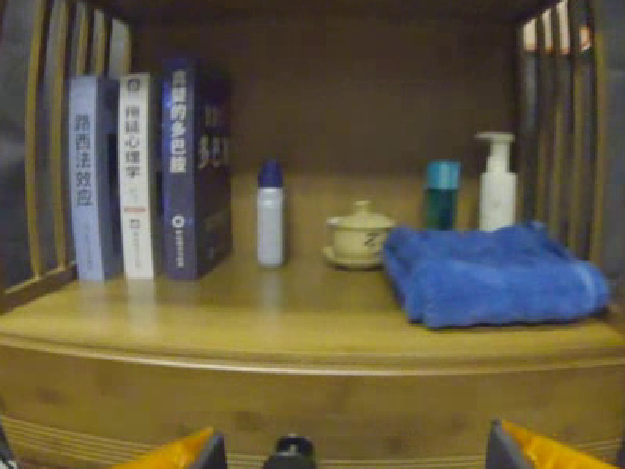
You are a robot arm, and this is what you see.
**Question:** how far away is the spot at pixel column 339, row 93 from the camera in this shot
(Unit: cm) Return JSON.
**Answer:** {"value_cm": 66.8}

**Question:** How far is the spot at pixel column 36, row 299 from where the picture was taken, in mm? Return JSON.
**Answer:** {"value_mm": 457}

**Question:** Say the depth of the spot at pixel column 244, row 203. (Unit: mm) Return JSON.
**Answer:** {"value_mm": 700}

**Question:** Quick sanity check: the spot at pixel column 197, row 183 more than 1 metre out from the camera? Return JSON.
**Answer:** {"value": false}

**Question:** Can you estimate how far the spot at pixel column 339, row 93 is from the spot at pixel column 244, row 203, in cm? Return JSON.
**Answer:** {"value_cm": 21.3}

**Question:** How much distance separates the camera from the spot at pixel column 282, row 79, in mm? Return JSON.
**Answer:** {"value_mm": 668}

